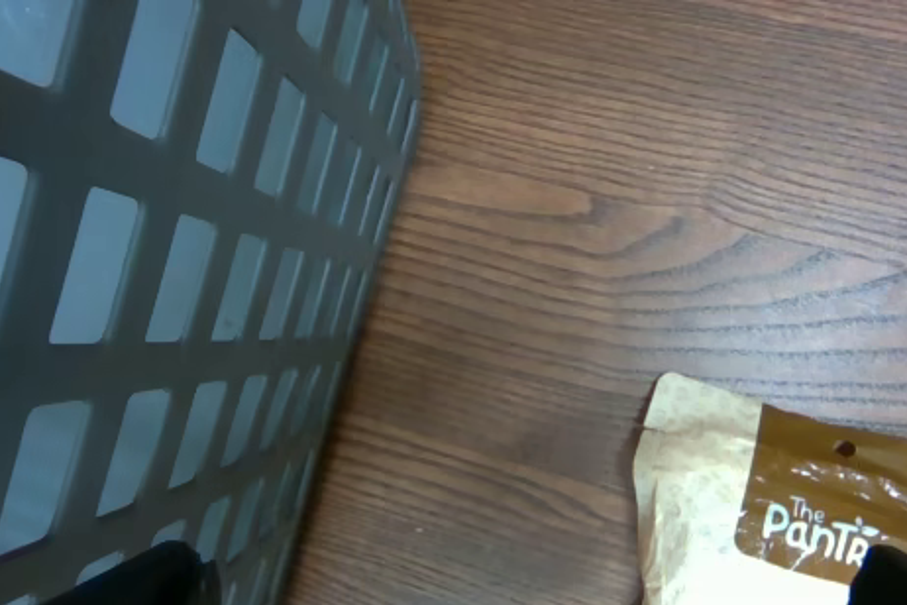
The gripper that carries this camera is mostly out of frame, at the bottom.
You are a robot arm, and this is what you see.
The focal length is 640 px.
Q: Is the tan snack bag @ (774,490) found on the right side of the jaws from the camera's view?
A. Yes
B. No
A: A. Yes
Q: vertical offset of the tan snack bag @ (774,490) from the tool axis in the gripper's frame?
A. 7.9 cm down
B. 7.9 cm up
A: A. 7.9 cm down
